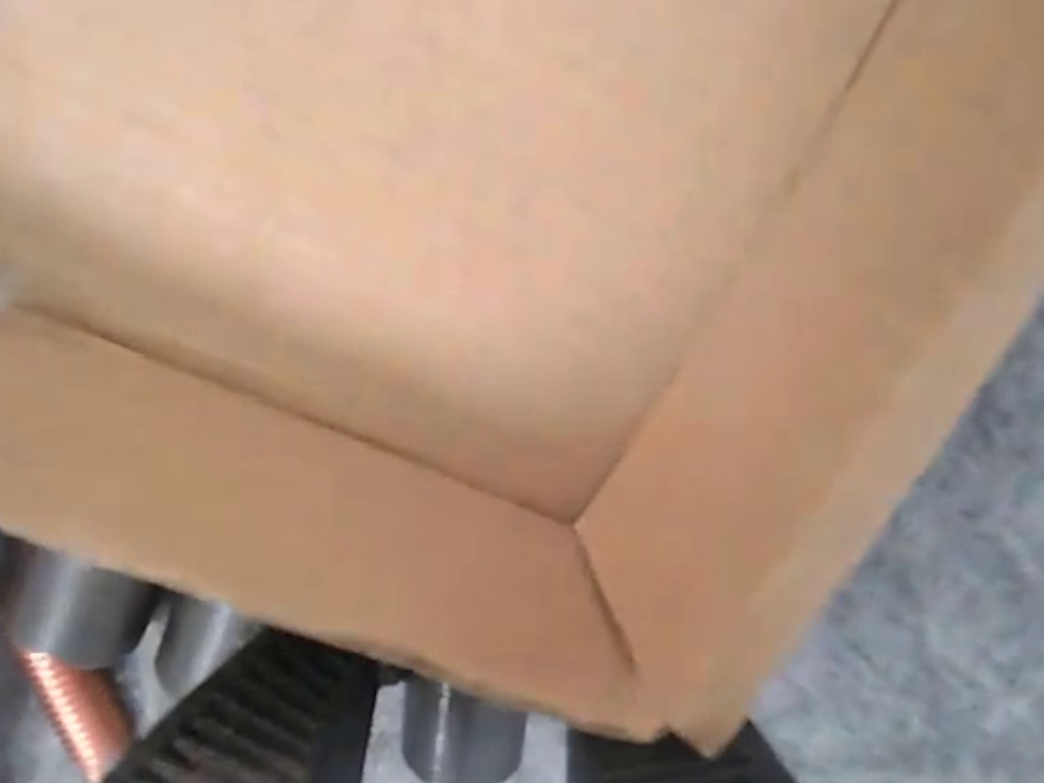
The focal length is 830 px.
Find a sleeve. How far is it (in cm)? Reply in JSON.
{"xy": [462, 744], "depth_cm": 11.5}
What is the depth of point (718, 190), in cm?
9.8
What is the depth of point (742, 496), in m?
0.08
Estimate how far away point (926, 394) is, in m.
0.07
